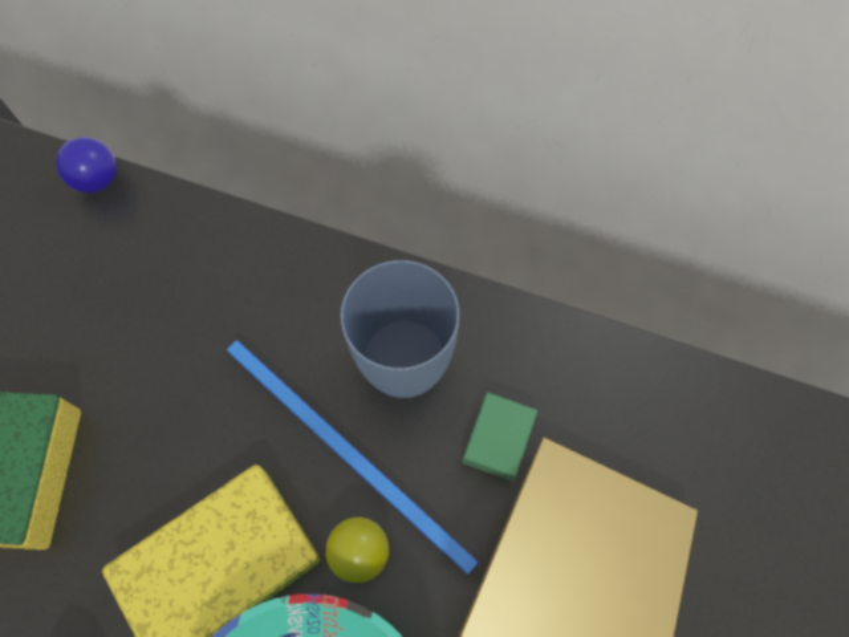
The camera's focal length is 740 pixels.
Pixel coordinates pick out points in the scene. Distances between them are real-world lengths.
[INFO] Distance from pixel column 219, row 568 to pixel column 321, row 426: 11.1 centimetres
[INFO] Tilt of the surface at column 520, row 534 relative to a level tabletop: 25°
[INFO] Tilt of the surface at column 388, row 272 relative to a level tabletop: 89°
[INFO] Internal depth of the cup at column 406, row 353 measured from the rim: 8.5 centimetres
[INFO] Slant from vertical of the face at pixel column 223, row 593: 90°
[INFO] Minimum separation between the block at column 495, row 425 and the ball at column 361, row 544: 7.1 centimetres
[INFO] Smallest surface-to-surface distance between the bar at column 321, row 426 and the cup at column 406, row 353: 4.1 centimetres
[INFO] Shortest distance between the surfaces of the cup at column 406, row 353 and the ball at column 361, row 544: 8.4 centimetres
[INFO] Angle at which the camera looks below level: 68°
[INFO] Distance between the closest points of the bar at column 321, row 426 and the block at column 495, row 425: 4.4 centimetres
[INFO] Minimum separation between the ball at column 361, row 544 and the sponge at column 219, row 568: 0.6 centimetres
